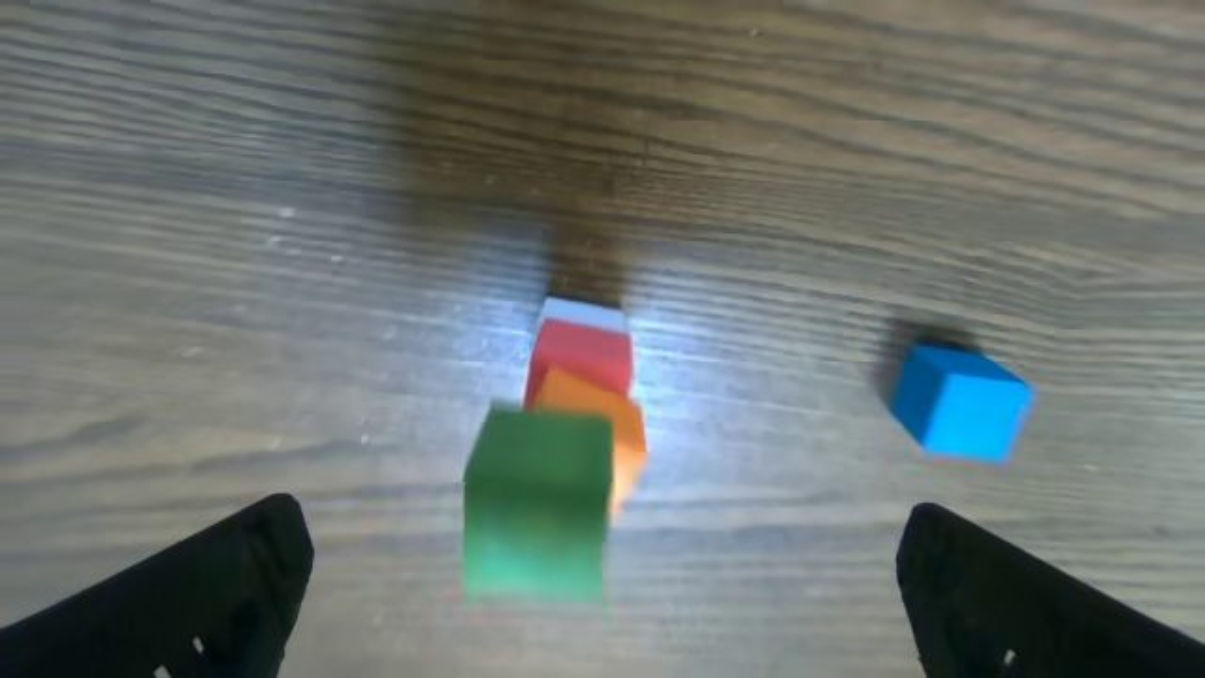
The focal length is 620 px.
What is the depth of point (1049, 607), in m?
0.068
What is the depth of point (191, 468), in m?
0.225
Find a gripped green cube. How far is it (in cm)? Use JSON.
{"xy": [537, 473], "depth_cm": 10.6}
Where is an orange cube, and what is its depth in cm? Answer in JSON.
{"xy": [567, 394], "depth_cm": 14.1}
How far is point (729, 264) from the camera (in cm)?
19.7
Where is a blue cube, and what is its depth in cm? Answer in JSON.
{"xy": [961, 403], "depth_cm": 18.4}
